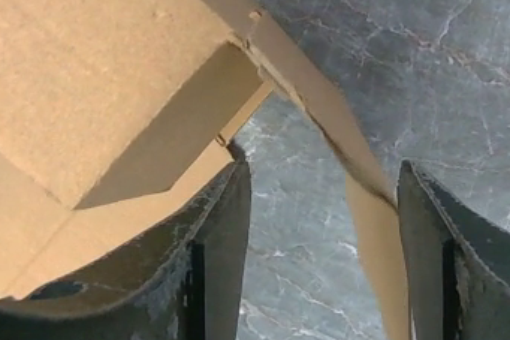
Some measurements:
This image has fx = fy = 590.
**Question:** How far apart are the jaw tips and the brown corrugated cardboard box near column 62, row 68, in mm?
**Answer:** 69 millimetres

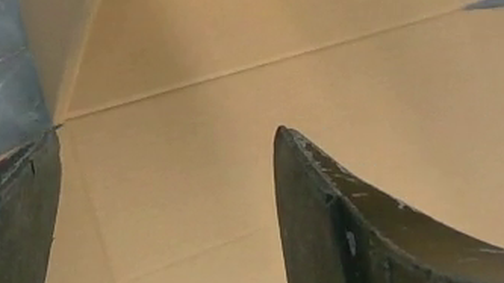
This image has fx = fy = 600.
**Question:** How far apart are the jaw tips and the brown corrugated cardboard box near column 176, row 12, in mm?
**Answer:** 159 millimetres

